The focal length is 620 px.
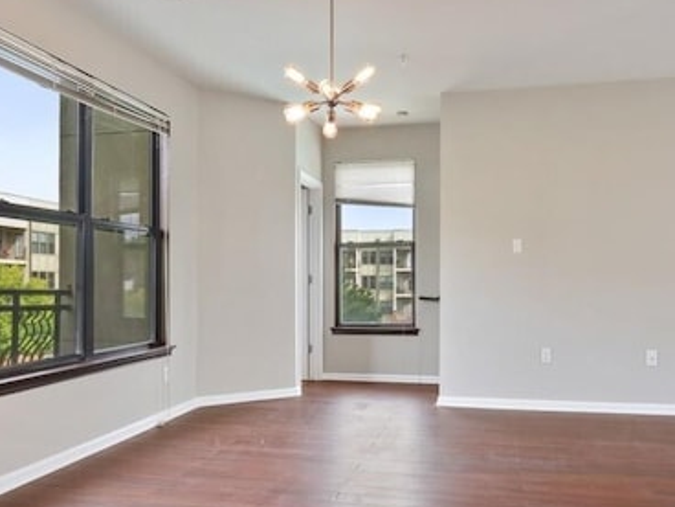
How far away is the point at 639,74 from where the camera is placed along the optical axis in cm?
508

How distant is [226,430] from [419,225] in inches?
127

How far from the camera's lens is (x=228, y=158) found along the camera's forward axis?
559 centimetres

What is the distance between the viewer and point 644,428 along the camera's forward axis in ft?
15.0

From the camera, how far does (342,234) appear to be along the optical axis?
274 inches

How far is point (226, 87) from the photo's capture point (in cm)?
543

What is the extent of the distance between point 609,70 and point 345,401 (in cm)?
353

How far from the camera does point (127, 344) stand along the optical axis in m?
4.57

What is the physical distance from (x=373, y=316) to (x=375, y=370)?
1.90 ft

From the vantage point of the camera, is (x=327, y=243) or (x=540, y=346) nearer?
(x=540, y=346)

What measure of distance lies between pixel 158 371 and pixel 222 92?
2.48 meters

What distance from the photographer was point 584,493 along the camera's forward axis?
10.5 ft

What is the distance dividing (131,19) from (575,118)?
359cm

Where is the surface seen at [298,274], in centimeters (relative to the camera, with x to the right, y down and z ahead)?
(-38, 21, 601)

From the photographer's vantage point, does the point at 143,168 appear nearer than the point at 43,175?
No

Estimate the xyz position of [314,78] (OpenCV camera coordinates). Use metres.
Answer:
(-0.19, -1.42, 5.14)

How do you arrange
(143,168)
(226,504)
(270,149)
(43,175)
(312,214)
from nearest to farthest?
(226,504)
(43,175)
(143,168)
(270,149)
(312,214)

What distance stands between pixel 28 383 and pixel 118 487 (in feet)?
2.47

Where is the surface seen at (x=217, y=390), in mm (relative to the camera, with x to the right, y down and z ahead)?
(-1063, 1214, 5475)

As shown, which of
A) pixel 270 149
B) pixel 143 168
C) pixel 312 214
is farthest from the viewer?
pixel 312 214

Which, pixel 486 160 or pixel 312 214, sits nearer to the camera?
pixel 486 160

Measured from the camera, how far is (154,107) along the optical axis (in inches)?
187

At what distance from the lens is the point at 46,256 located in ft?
12.4
